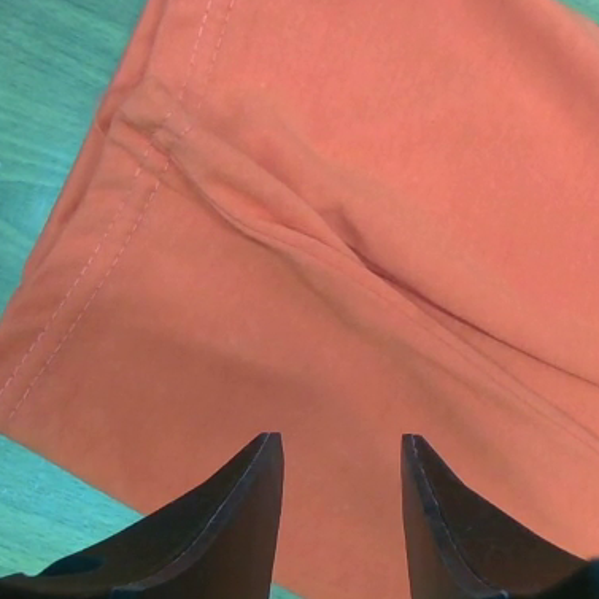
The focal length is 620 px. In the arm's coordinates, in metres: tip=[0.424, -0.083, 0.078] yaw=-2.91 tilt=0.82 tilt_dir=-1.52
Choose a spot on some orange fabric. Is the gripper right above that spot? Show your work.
Orange fabric: pixel (359, 216)
Spot straight below the gripper: (313, 415)
Error right in the picture ≈ 0.014 m
Error up in the picture ≈ 0.065 m
Picture right, in the arm's axes = (cos(yaw), sin(yaw)) = (cos(-2.91), sin(-2.91)) = (-0.973, -0.230)
Picture up, in the arm's axes = (-sin(yaw), cos(yaw)) = (0.230, -0.973)
Move = error right × picture right + error up × picture up = 0.014 × (-0.973, -0.230) + 0.065 × (0.230, -0.973) = (0.001, -0.066) m
Target = tip + move = (0.424, -0.083) + (0.001, -0.066) = (0.425, -0.149) m
Length of the move = √(0.001² + (-0.066)²) = 0.066 m
Lined up (within 0.02 m)? 0.066 ≥ 0.02, so no
